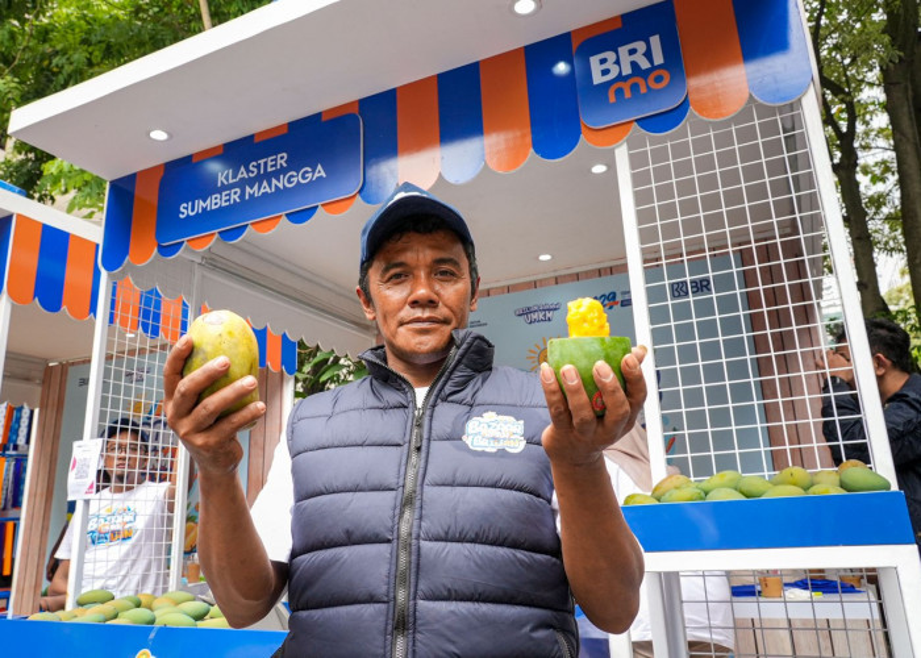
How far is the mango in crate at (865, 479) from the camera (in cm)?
196.7
